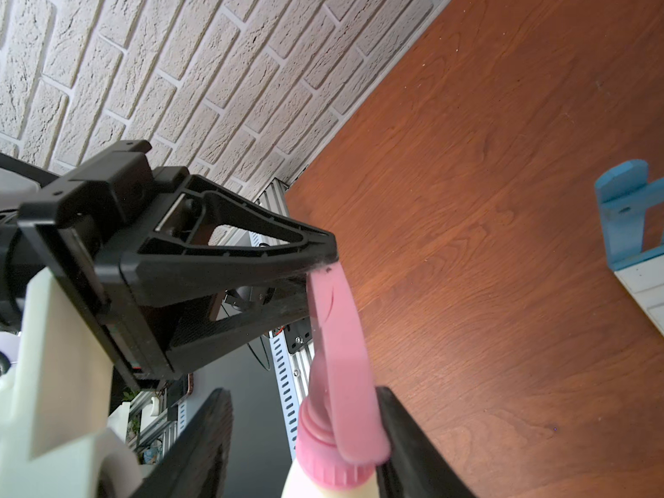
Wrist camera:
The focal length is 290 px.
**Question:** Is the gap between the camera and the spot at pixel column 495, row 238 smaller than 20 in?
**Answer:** Yes.

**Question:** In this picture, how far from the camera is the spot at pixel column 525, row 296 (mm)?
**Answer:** About 329 mm from the camera.

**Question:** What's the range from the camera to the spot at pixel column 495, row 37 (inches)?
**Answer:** 17.2 in or so.

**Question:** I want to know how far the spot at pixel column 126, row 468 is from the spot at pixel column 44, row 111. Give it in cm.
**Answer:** My estimate is 68.0 cm.

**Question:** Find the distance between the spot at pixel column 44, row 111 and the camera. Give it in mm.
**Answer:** Around 469 mm.

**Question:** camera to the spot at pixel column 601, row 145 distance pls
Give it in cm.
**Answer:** Close to 32.3 cm.

